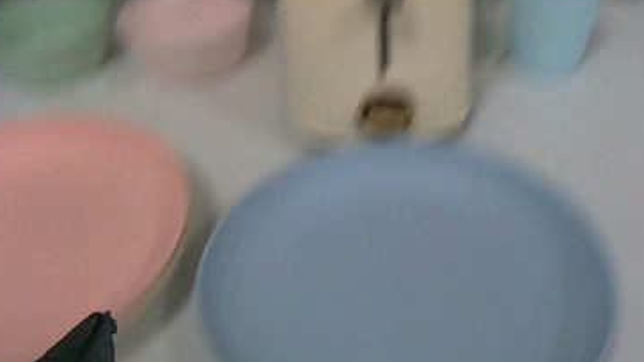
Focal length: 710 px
the blue plate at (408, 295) approach depth from the gripper tips: 233 millimetres
the blue plate lateral displacement from the fingertips: 43 millimetres to the right
